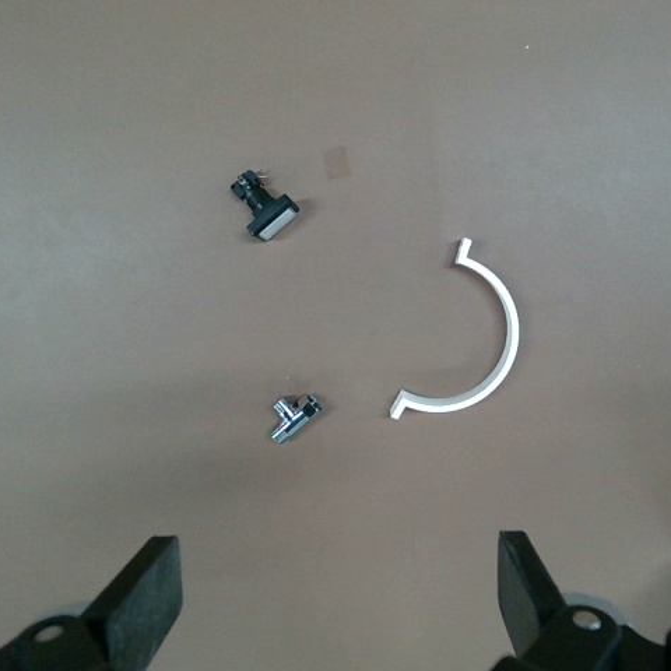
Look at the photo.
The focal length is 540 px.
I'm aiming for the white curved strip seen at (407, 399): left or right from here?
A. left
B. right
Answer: B
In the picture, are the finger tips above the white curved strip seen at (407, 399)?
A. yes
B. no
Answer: B
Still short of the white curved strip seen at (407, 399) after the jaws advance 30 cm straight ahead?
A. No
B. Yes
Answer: B
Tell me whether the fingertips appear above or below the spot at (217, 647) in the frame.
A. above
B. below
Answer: A
